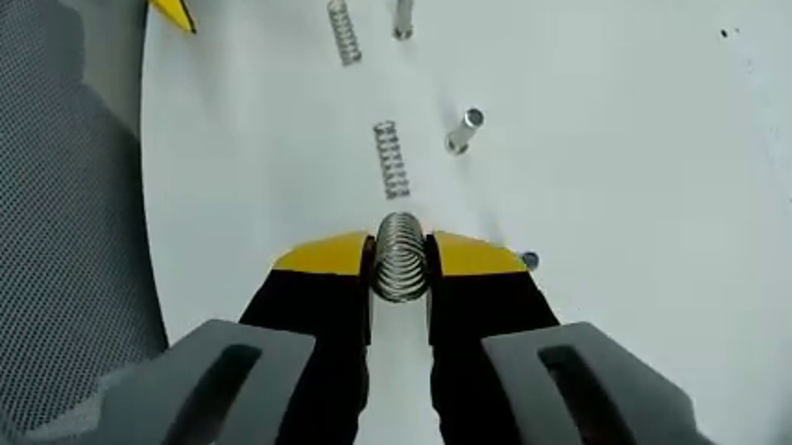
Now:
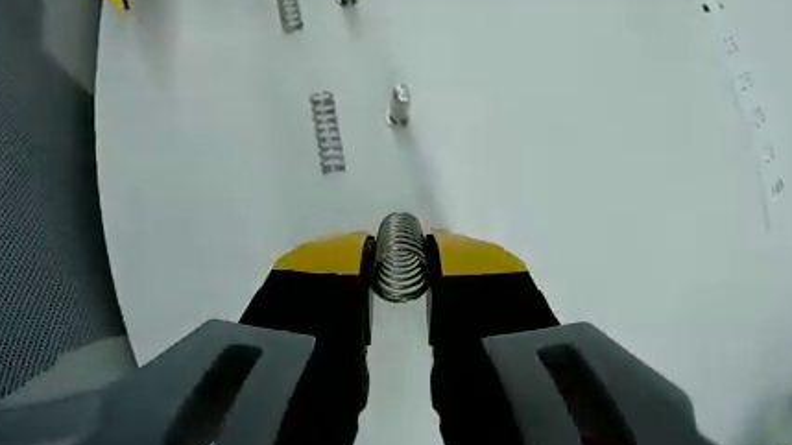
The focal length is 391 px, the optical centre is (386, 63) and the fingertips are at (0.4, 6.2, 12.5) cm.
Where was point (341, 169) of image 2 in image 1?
[406, 194]
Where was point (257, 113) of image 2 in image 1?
[319, 142]
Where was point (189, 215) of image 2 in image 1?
[247, 242]
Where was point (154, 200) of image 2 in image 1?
[208, 227]
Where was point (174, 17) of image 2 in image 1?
[226, 45]
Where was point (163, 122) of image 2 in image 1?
[218, 150]
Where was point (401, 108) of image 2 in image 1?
[467, 134]
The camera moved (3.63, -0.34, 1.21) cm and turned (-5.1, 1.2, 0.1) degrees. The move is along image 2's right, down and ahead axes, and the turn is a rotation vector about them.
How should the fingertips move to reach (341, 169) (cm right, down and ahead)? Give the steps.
In image 1: (406, 194)
Lens distortion: small
Without the rotation = (406, 194) rotated by (5.1, -1.2, -0.1) degrees = (398, 156)
Disparity in x = 398 − 341 = 57 px
Pixels from centre = 398 − 386 = 12 px
Depth = (focal length × move right − pixels from centre × move ahead) / disparity = (391 × 3.63 − 12 × 1.21) / 57 = (1419.33 − 14.52) / 57 = 1404.81 / 57 = 24.6 cm
Right of the camera ≈ -2.9 cm
Down from the camera ≈ 6.9 cm
From the fingertips = (right, down, depth) − fingertips = (-2.9, 6.9, 24.6) − (0.4, 6.2, 12.5) = (-3.3, 0.7, 12.1) cm
Between the fingers? no
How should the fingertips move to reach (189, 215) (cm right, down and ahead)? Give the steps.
In image 1: (247, 242)
Lens distortion: too large to triangulate
Depth ≈ 22.8 cm
Right of the camera ≈ -13.5 cm
Down from the camera ≈ 10.3 cm
From the fingertips = (right, down, depth) − fingertips = (-13.5, 10.3, 22.8) − (0.4, 6.2, 12.5) = (-13.9, 4.1, 10.3) cm
Between the fingers? no
